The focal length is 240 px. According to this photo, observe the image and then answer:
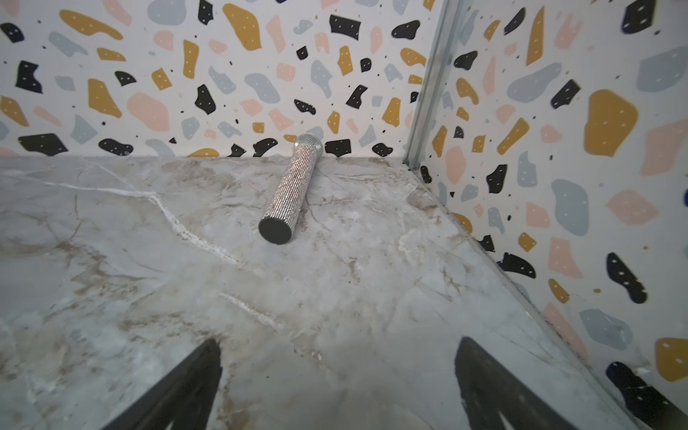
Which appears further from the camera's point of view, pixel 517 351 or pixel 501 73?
pixel 501 73

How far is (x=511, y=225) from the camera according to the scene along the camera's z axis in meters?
0.337

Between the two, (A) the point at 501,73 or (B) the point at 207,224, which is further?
(A) the point at 501,73

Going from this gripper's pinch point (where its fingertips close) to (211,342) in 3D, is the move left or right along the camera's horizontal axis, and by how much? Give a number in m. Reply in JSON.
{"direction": "left", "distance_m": 0.046}

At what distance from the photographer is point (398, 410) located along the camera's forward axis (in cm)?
16.9

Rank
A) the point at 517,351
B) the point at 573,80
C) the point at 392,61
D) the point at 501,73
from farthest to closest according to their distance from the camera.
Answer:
the point at 392,61
the point at 501,73
the point at 573,80
the point at 517,351

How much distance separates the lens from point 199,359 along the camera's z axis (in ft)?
0.265

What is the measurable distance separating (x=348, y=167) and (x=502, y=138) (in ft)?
0.785

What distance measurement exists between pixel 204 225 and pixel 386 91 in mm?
387

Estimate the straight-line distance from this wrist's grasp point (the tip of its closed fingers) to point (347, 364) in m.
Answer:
0.112

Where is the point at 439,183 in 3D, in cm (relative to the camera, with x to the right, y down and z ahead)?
(20.1, -5.5, 48.3)

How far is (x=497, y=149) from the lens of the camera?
13.94 inches

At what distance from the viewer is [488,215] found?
0.374 m

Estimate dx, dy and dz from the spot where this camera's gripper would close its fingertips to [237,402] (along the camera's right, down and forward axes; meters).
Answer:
(-0.068, 0.070, 0.068)

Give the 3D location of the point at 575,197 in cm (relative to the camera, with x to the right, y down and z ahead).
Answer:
(26.0, -1.6, 26.5)

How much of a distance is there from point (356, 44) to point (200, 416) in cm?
47.7

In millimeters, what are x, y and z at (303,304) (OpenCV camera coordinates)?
(-33, 80, 223)

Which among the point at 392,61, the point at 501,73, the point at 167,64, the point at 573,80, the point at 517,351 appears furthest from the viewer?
the point at 392,61

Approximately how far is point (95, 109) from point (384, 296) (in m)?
0.515

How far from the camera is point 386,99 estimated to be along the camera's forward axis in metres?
0.475

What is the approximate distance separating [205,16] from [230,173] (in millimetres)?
215

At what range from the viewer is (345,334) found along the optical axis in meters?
0.206

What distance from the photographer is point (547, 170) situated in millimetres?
291

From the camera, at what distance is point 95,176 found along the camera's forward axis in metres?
0.347

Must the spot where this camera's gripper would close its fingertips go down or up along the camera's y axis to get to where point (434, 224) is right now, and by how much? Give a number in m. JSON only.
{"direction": "up", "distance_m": 0.034}

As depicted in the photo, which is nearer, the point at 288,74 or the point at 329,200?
the point at 329,200

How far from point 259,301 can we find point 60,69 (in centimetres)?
45.1
